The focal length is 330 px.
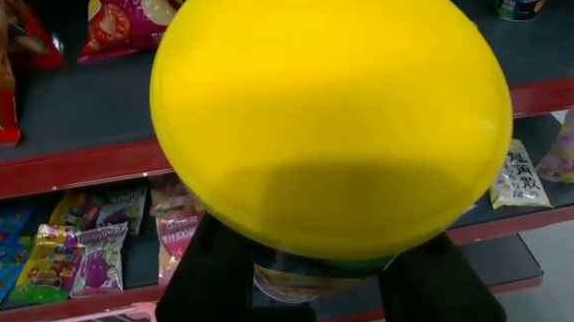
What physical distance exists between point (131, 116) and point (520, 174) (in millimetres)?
837

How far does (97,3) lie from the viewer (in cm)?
41.6

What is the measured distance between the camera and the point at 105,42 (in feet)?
1.406

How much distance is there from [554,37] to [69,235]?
0.931 metres

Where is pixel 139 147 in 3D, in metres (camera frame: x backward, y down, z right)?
(-0.342, -0.014, -0.154)

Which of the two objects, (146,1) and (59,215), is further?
(59,215)

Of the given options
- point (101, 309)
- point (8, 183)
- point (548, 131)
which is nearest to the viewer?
point (8, 183)

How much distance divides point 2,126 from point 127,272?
1.386 feet

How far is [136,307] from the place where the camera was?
0.646 metres

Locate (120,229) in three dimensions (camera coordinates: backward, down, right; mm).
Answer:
(-698, 148, -357)

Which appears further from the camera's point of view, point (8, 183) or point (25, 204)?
point (25, 204)

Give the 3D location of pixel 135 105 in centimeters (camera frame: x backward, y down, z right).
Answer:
(-38.2, -6.5, -17.6)

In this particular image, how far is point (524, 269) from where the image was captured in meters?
1.058

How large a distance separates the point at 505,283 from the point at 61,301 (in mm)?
1223

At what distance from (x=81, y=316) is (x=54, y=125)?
1.545 ft

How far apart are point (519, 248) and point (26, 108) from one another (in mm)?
1361

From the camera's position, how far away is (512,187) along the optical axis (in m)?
0.748

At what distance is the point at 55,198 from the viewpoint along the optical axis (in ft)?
2.581

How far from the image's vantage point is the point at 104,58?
0.454 m

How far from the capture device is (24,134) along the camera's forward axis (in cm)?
36.1

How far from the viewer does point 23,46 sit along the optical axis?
429 millimetres

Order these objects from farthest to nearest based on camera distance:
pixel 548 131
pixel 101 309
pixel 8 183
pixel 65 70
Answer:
pixel 548 131 → pixel 101 309 → pixel 65 70 → pixel 8 183

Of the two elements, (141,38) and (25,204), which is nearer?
(141,38)
